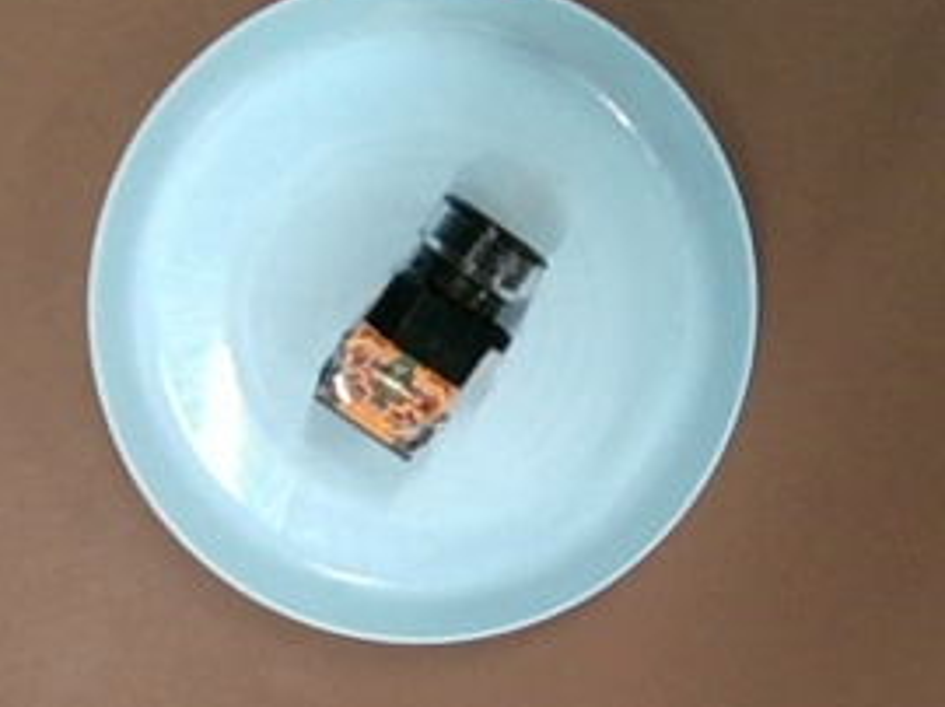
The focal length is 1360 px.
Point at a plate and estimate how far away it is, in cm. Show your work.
Position in the image: (288, 166)
Edge pixels: (89, 306), (754, 306)
Size in pixels = 754 - 89 = 665 px
True size ≈ 18.6 cm
Distance from the camera = focal length * true size / size in pixels = 1360 * 18.6 / 665 = 38.0 cm
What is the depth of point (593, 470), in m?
0.397
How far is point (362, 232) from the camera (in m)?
0.384
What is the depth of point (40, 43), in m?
0.382
